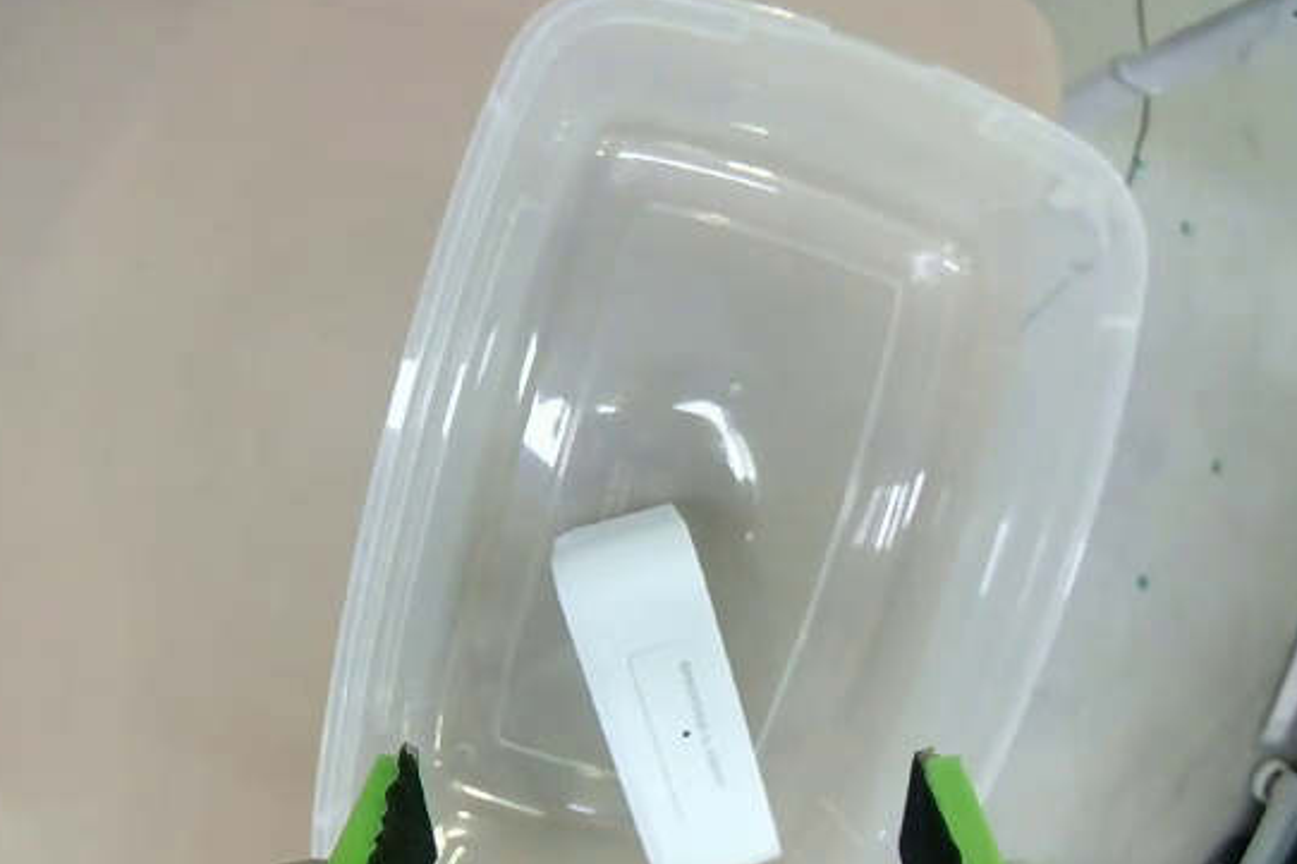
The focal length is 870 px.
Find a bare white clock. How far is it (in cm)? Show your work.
Location: (668, 695)
Edges: (599, 719), (734, 678)
Size in the image = sqrt((734 - 599)**2 + (719 - 678)**2) = 141 px
True size ~ 4.7 cm
Depth = focal length * true size / size in the image = 870 * 4.7 / 141 = 29.0 cm
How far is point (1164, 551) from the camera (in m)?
1.296
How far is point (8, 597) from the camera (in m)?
0.354
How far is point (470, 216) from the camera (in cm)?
23.2
